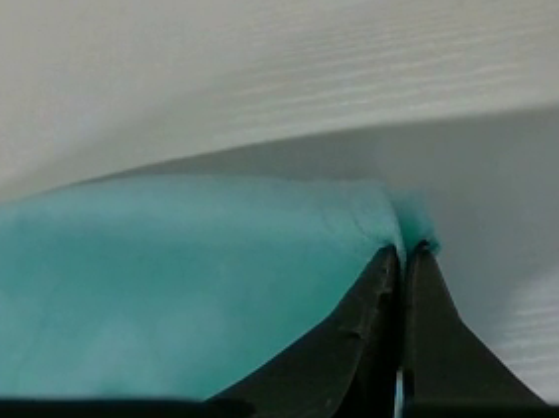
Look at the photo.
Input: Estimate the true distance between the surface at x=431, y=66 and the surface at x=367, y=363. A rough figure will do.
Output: 18 cm.
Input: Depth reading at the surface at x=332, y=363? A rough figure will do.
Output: 9 cm.
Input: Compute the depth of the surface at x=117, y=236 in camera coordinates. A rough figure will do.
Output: 30 cm.
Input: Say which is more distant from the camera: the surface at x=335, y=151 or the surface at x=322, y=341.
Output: The surface at x=335, y=151.
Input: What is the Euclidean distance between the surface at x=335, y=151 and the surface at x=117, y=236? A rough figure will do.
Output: 9 cm.
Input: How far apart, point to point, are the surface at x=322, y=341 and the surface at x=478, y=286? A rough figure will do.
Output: 17 cm.
